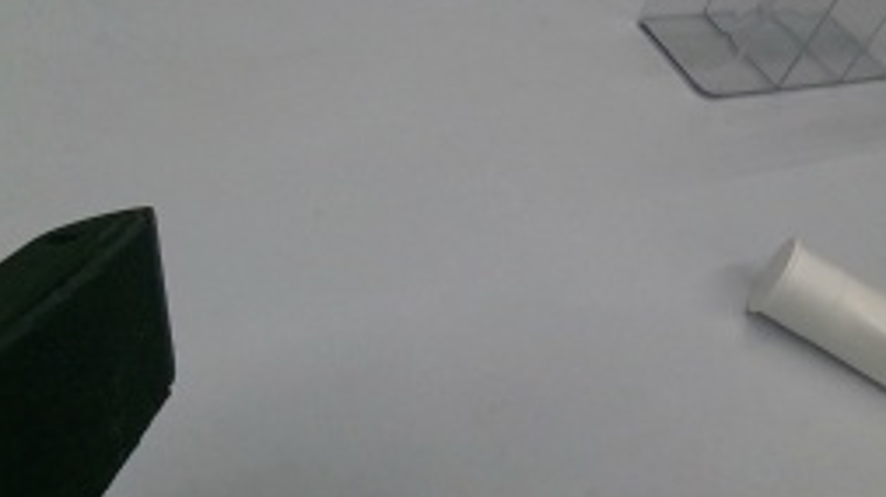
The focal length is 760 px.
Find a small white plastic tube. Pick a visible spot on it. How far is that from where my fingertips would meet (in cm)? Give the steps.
Where the fingertips would meet: pixel (555, 241), depth ≈ 11.2 cm
Small white plastic tube: pixel (810, 295), depth ≈ 23.2 cm
Ahead = object depth - fingertip depth = 23.2 - 11.2 = 12.0 cm
Right of the fingertips ≈ 8.9 cm
Down from the fingertips ≈ 1.9 cm
Distance = √(ahead² + right² + down²) = √(12.0² + 8.9² + 1.9²) = 15.1 cm
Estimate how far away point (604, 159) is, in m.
0.28
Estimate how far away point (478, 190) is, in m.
0.26
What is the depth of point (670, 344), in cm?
23.1
